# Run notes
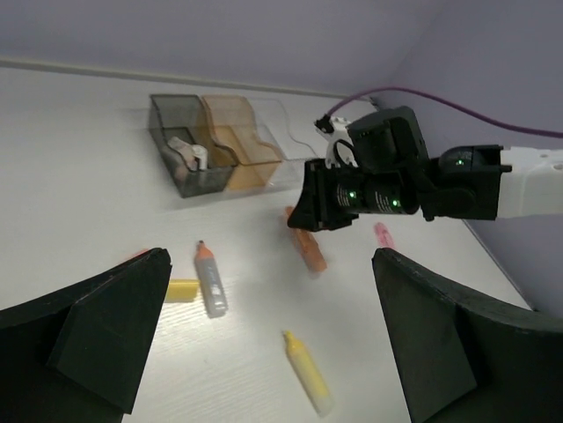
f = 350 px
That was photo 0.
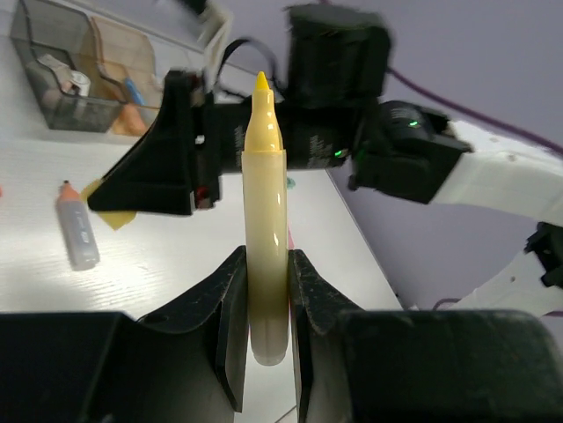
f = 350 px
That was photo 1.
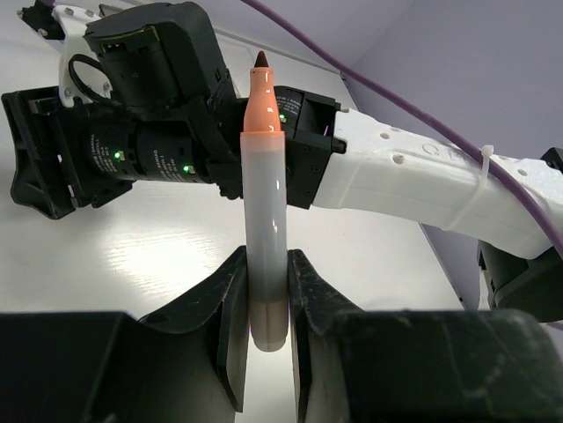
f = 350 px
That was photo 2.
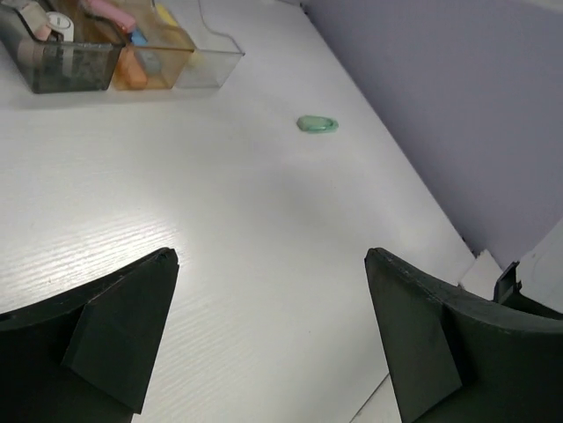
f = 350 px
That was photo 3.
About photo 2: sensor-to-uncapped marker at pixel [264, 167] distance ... 10 cm
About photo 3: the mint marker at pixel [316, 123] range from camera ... 57 cm
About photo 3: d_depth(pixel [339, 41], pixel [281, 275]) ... 46 cm
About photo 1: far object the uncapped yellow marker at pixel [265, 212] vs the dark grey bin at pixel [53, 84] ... the dark grey bin
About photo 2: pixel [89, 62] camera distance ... 24 cm
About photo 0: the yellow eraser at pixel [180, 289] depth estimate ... 41 cm
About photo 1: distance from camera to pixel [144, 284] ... 39 cm
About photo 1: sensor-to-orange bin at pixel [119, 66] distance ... 55 cm
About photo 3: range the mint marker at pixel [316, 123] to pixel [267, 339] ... 37 cm
